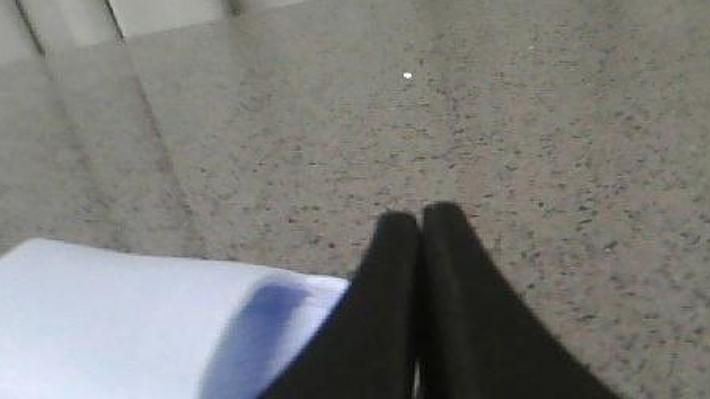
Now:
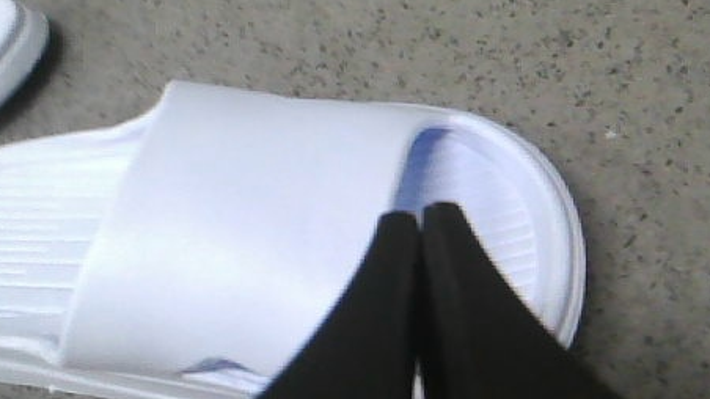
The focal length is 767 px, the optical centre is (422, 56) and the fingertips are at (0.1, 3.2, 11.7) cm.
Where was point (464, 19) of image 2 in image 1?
[343, 227]
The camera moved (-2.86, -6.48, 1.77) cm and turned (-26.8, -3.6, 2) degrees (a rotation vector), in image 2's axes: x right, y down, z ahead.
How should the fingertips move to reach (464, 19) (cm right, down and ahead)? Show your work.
In image 1: (343, 227)
Lens distortion: small
Corrected for the turn = (343, 227) rotated by (26.8, 3.6, -2) degrees = (392, -137)
Parallax in y = -137 − 19 = -156 px
Pixels from centre = -137 − 56 = -193 px
Depth = (focal length × move down − pixels from centre × move ahead) / parallax = (767 × (-6.48) − (-193) × 1.77) / (-156) = (-4970.16 − (-341.61)) / (-156) = -4628.55 / (-156) = 29.7 cm
Right of the camera = (x − centre x) × depth / focal length = (464 − 422) × 29.7 / 767 = 1.6 cm
Down from the camera = (y − centre y) × depth / focal length = (19 − 56) × 29.7 / 767 = -1.4 cm
Offset = (right, down, depth) − fingertips = (1.6, -1.4, 29.7) − (0.1, 3.2, 11.7) = (1.5, -4.6, 18.0) cm
Between the fingers? no
